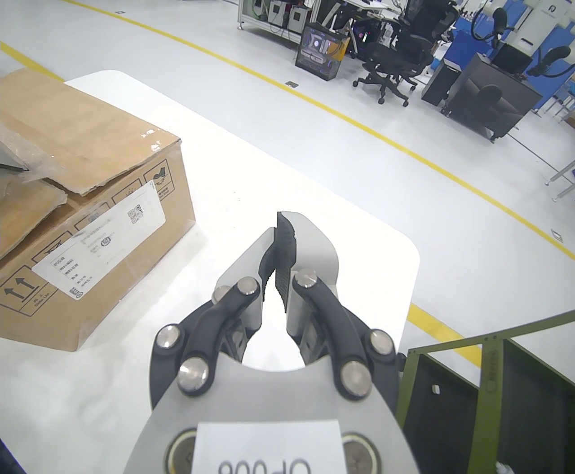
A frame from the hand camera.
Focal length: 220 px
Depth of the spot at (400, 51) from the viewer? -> 225.7 centimeters
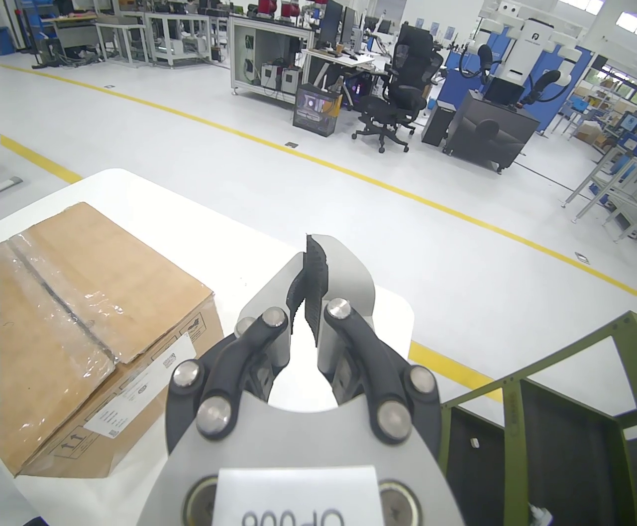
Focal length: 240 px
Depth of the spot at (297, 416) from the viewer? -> 5.9 centimeters
